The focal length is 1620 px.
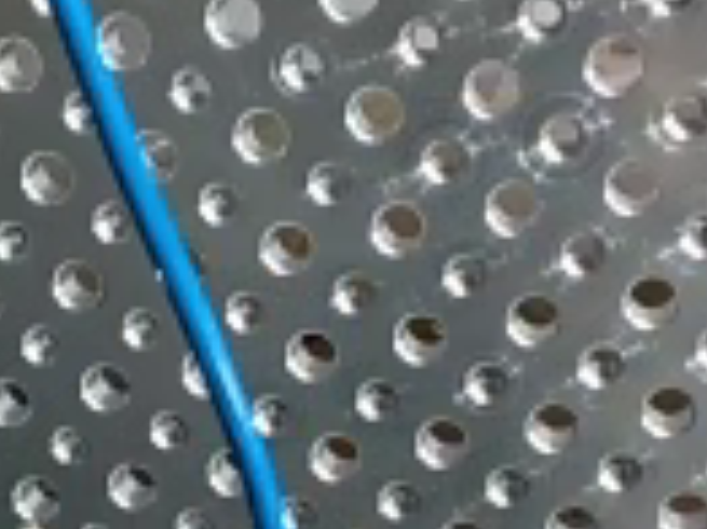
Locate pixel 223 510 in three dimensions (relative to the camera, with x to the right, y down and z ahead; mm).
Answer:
(-24, 46, 301)

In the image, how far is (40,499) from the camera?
0.31 m

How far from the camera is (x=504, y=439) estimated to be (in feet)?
0.95

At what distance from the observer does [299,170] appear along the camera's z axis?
11.07 inches

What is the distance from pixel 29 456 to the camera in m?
0.30

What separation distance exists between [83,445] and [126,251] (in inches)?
1.63

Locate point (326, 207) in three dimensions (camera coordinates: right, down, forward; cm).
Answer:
(-0.5, -1.0, 28.2)

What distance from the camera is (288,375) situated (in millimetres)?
291

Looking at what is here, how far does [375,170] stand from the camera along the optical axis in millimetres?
279

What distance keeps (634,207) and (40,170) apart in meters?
0.10

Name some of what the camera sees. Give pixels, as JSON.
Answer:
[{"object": "blue cable", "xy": [153, 207]}]

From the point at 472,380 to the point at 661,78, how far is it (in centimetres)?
6.1

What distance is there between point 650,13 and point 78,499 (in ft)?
0.45

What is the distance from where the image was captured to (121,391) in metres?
0.30

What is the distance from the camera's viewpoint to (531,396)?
285mm
